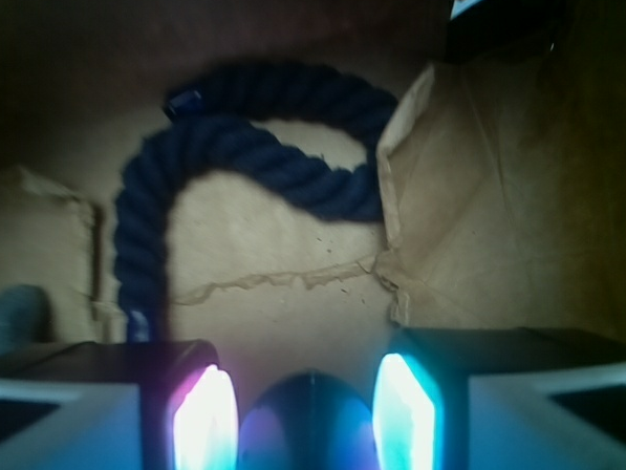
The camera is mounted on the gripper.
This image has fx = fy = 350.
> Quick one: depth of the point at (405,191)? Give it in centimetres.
11.5 cm
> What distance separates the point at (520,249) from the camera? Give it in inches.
4.9 in
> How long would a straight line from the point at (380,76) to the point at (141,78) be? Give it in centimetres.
8.7 cm
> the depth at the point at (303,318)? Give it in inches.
4.8 in
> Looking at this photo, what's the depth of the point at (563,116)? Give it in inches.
4.3 in
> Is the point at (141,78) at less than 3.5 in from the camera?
nope
